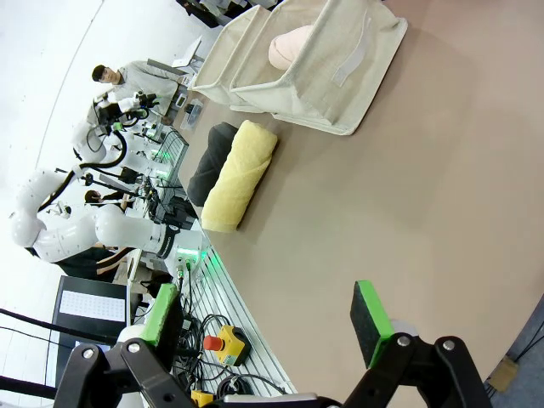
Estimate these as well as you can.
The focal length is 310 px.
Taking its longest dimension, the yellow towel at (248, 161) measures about 215 mm.
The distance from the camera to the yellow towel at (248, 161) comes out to 555 mm.
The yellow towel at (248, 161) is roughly 71 mm across.
